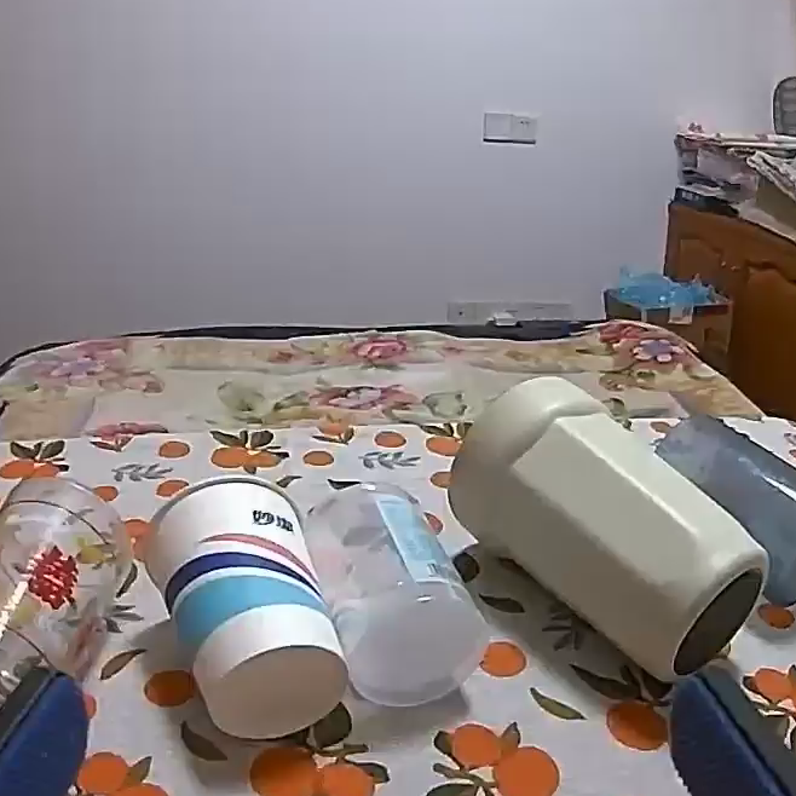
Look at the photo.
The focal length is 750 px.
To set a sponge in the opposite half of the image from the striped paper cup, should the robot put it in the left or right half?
right
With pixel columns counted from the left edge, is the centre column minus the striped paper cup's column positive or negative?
positive
